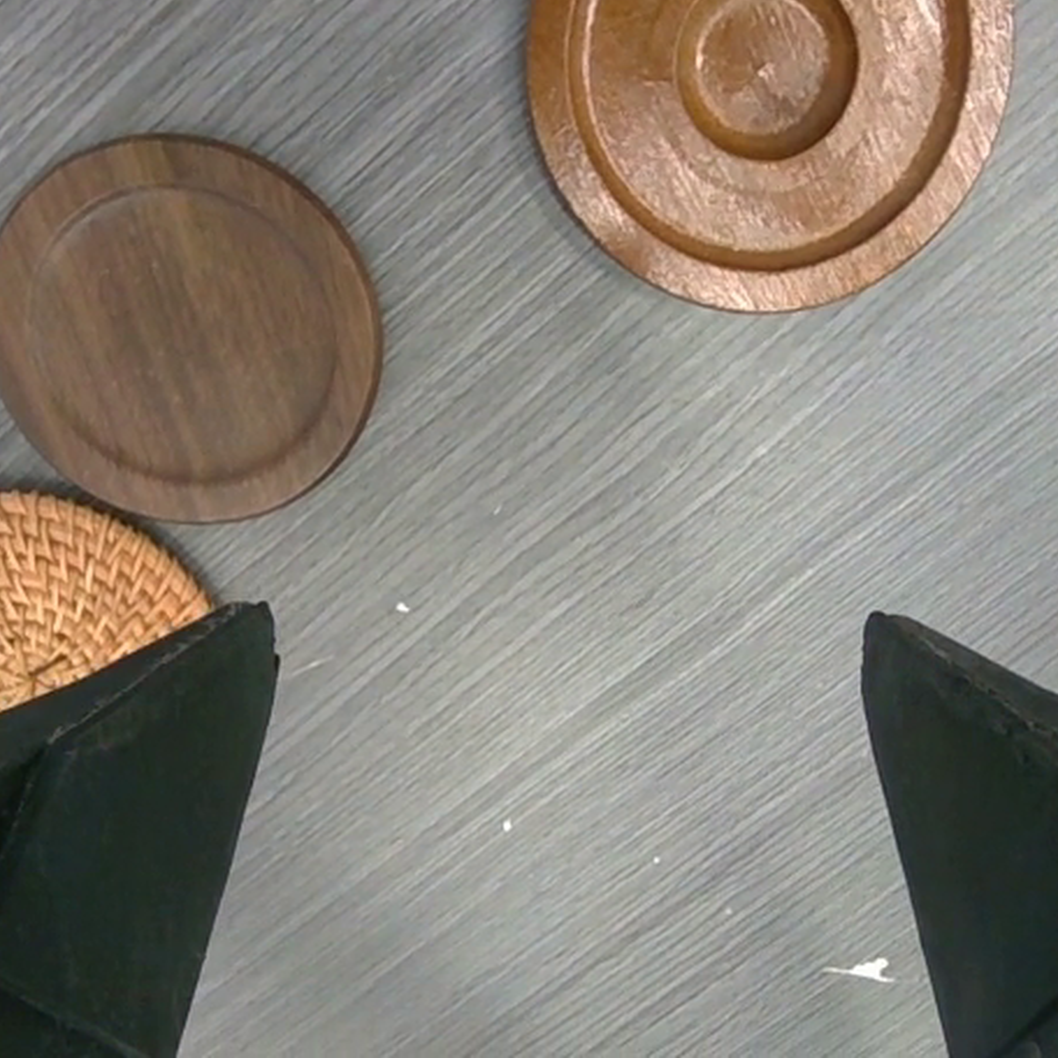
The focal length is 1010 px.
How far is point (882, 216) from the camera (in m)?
0.23
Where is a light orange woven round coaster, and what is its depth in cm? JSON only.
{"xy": [5, 592], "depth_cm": 24.5}
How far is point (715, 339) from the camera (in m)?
0.25
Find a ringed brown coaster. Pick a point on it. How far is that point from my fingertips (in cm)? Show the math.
Where the fingertips would meet: at (565, 628), depth: about 14.9 cm
Ringed brown coaster: at (182, 328), depth: about 23.0 cm
Ahead = object depth - fingertip depth = 23.0 - 14.9 = 8.1 cm
Right of the fingertips: about -9.0 cm
Down from the fingertips: about -5.9 cm
Distance = sqrt(ahead^2 + right^2 + down^2) = sqrt(8.1^2 + (-9.0)^2 + (-5.9)^2) = 13.5 cm
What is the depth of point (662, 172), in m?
0.23
